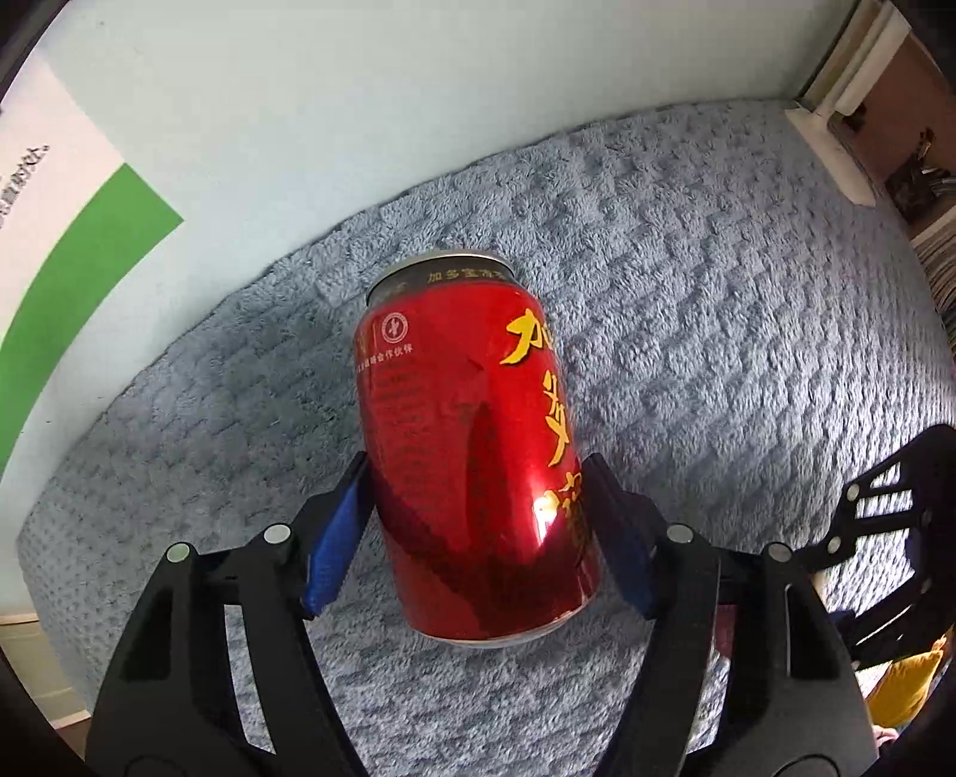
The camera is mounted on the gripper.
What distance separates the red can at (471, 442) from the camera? Approx. 8.2 cm.
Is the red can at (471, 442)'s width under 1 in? No.
